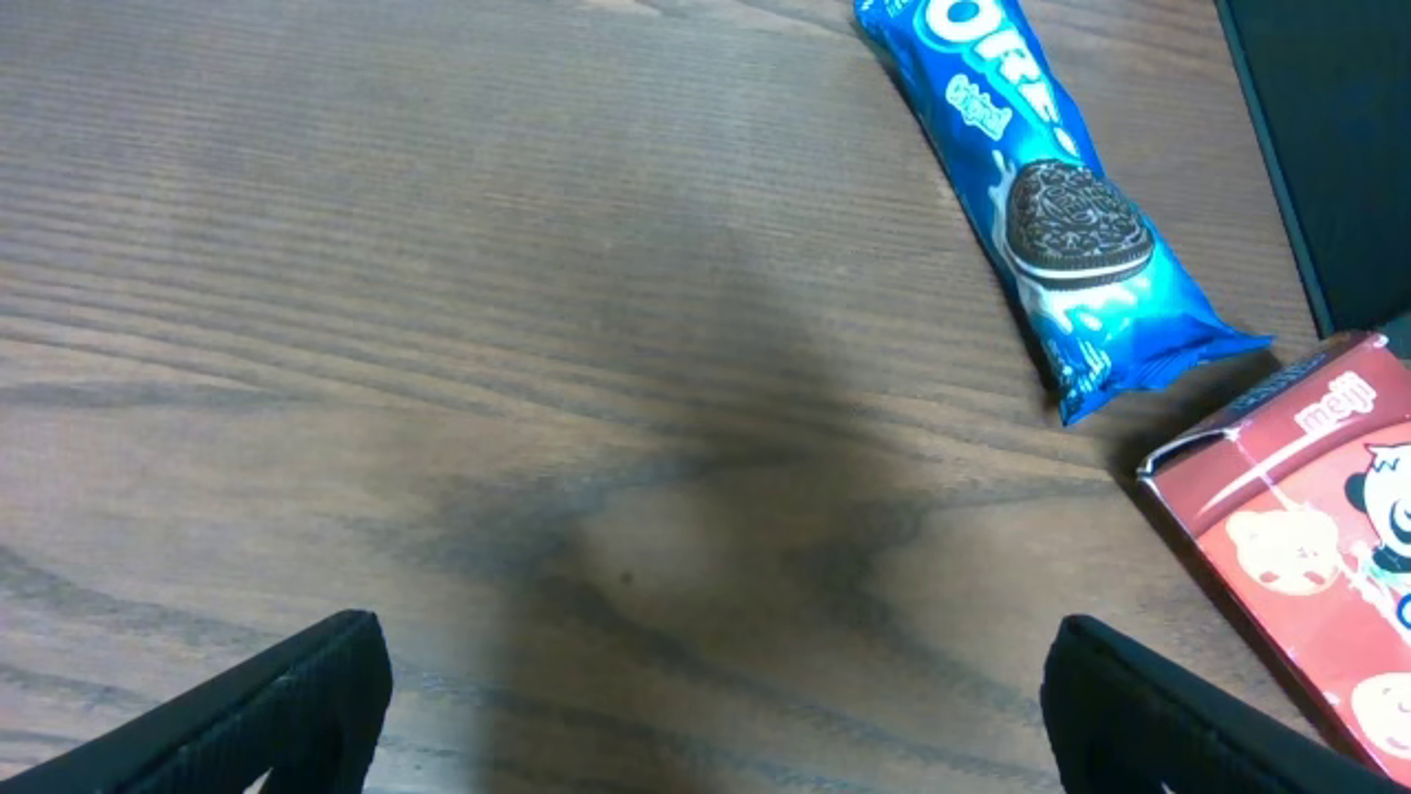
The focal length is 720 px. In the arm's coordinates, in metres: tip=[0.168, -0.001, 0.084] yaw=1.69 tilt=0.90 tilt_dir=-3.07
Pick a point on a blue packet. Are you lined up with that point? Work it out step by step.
Blue packet: at (1125, 320)
Going straight down, the gripper lands at: (681, 691)
Error right in the image ≈ 0.120 m
Error up in the image ≈ 0.094 m
Image right, in the arm's axes = (cos(yaw), sin(yaw)) = (cos(1.69), sin(1.69)) = (-0.119, 0.993)
Image up, in the arm's axes = (-sin(yaw), cos(yaw)) = (-0.993, -0.119)
Move = error right × image right + error up × image up = 0.120 × (-0.119, 0.993) + 0.094 × (-0.993, -0.119) = (-0.108, 0.108) m
Target = tip + move = (0.168, -0.001) + (-0.108, 0.108) = (0.060, 0.107) m
Length of the move = √((-0.108)² + 0.108²) = 0.153 m
Lined up (within 0.02 m)? 0.153 ≥ 0.02, so no
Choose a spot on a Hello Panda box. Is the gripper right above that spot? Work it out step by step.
Hello Panda box: at (1282, 481)
Going straight down, the gripper lands at: (681, 691)
Error right in the image ≈ 0.147 m
Error up in the image ≈ 0.047 m
Image right, in the arm's axes = (cos(yaw), sin(yaw)) = (cos(1.69), sin(1.69)) = (-0.119, 0.993)
Image up, in the arm's axes = (-sin(yaw), cos(yaw)) = (-0.993, -0.119)
Move = error right × image right + error up × image up = 0.147 × (-0.119, 0.993) + 0.047 × (-0.993, -0.119) = (-0.064, 0.140) m
Target = tip + move = (0.168, -0.001) + (-0.064, 0.140) = (0.104, 0.139) m
Length of the move = √((-0.064)² + 0.140²) = 0.154 m
Lined up (within 0.02 m)? 0.154 ≥ 0.02, so no
